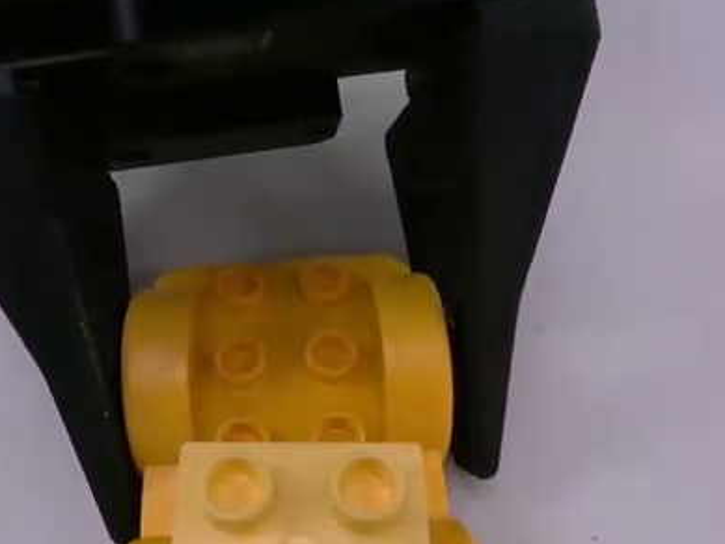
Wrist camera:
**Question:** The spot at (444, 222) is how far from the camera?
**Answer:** 12.7 cm

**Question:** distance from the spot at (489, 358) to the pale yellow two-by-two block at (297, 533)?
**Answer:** 5.2 cm

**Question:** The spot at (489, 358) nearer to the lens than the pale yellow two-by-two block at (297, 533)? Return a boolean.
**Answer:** false

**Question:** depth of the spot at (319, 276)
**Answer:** 12.8 cm

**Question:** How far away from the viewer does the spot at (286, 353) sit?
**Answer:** 12.1 cm

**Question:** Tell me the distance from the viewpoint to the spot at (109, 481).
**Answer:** 11.8 cm

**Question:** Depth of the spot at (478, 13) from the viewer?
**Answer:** 11.0 cm

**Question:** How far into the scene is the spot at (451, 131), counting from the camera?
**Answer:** 12.1 cm

